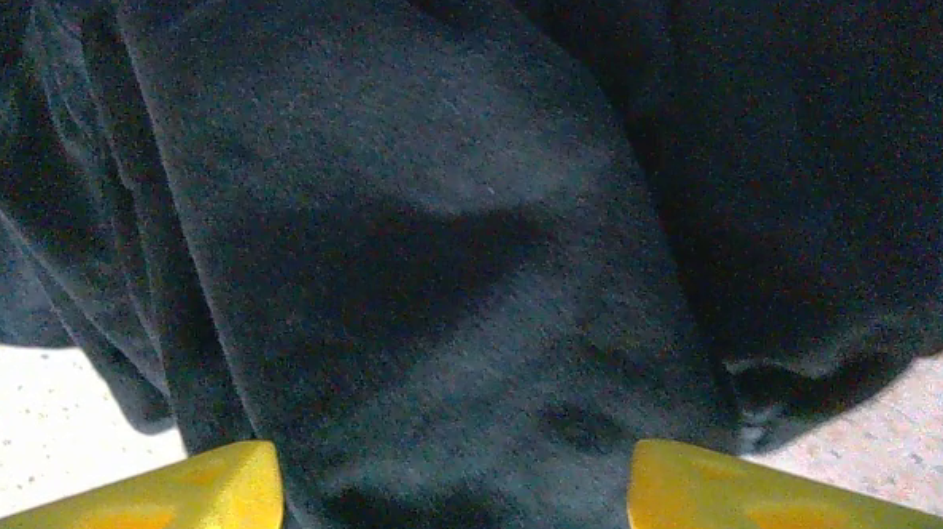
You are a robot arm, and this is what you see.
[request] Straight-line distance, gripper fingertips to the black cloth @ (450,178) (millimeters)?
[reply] 52 millimeters
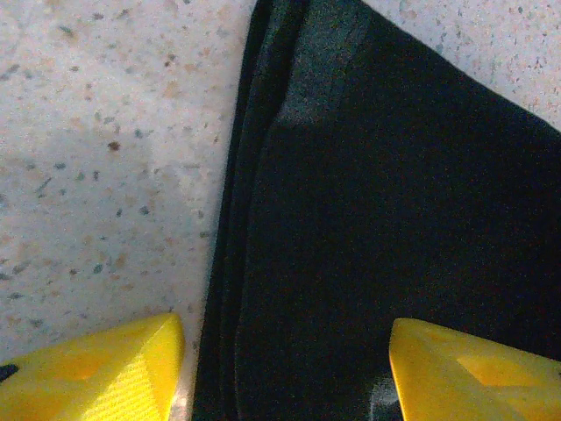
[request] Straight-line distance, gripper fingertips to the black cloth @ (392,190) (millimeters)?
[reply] 61 millimeters
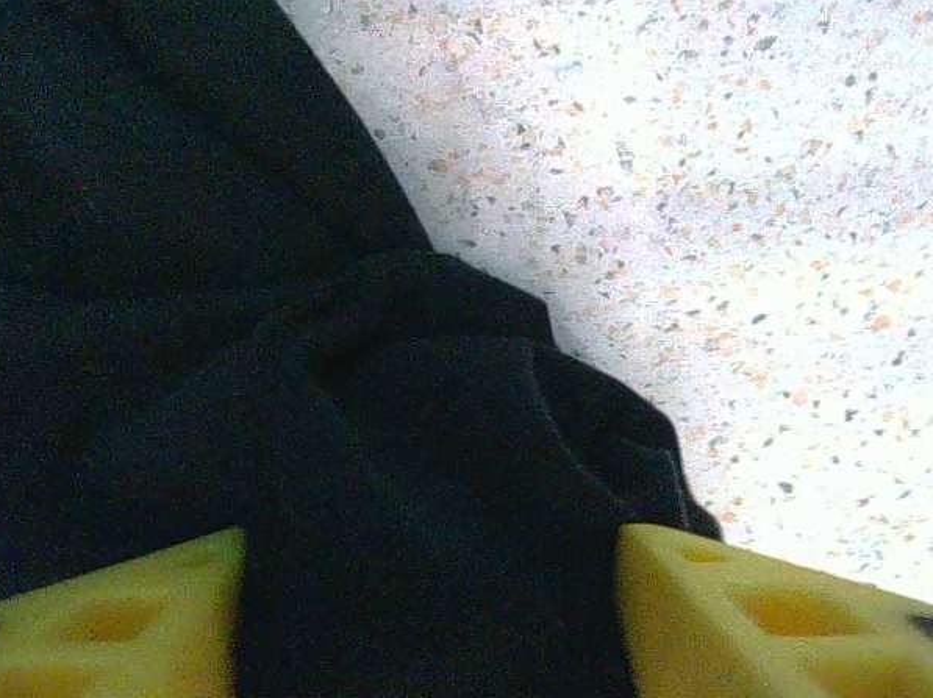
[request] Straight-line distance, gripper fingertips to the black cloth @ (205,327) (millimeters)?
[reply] 62 millimeters
